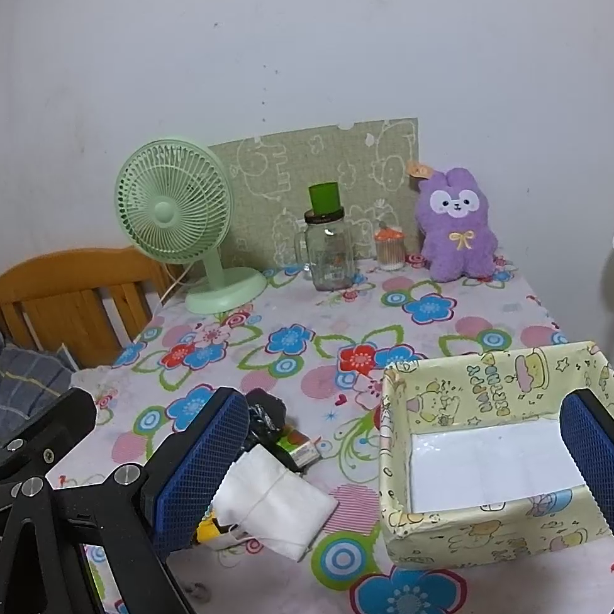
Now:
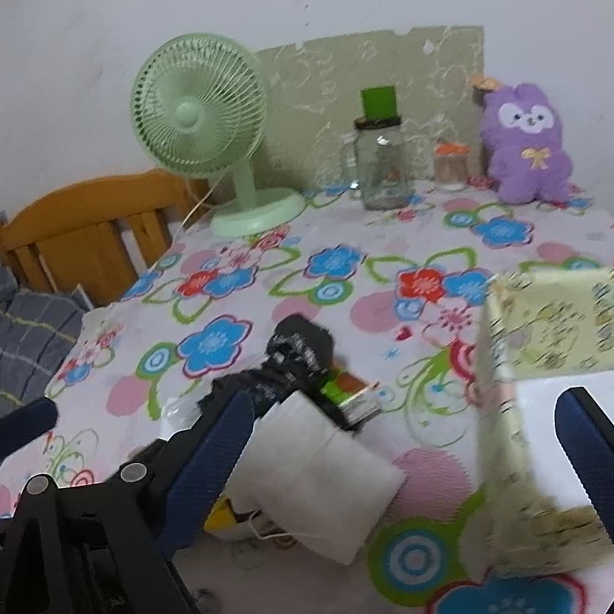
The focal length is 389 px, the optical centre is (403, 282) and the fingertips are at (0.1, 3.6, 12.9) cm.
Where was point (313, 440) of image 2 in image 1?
[270, 477]
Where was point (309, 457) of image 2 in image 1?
[267, 488]
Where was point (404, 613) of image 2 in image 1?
[335, 595]
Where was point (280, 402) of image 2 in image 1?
[247, 451]
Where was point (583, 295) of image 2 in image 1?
[459, 374]
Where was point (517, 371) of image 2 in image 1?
[416, 429]
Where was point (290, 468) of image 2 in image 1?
[254, 495]
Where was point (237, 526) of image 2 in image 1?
[220, 536]
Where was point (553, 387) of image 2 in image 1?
[447, 439]
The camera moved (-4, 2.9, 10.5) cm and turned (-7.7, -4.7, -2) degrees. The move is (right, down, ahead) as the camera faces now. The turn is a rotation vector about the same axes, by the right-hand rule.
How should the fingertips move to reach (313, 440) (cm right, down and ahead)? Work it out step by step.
Match in image 1: (270, 477)
Lens distortion: too large to triangulate
Depth by eye ~ 20.5 cm
Right of the camera ~ -5.1 cm
Down from the camera ~ 9.0 cm
Offset = (right, down, depth) - fingertips = (-5.1, 9.0, 20.5) - (0.1, 3.6, 12.9) = (-5.2, 5.4, 7.6) cm
Would the fingertips close on that exact spot? no
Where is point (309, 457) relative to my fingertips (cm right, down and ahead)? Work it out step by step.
Match in image 1: (267, 488)
Lens distortion: too large to triangulate
Depth by eye ~ 19.6 cm
Right of the camera ~ -5.2 cm
Down from the camera ~ 9.7 cm
Offset = (right, down, depth) - fingertips = (-5.2, 9.7, 19.6) - (0.1, 3.6, 12.9) = (-5.3, 6.1, 6.7) cm
Would the fingertips close on that exact spot? no
